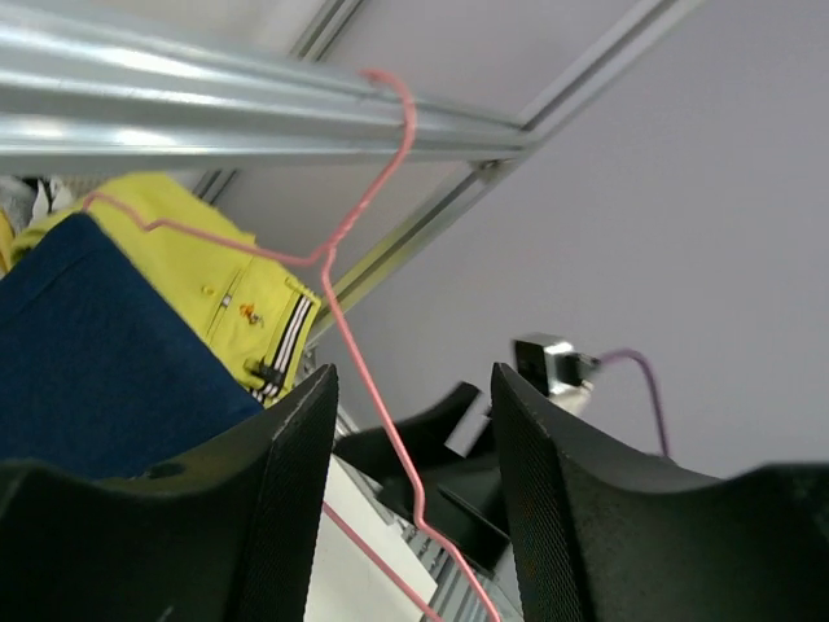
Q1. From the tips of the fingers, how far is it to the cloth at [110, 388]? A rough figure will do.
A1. 28 cm.

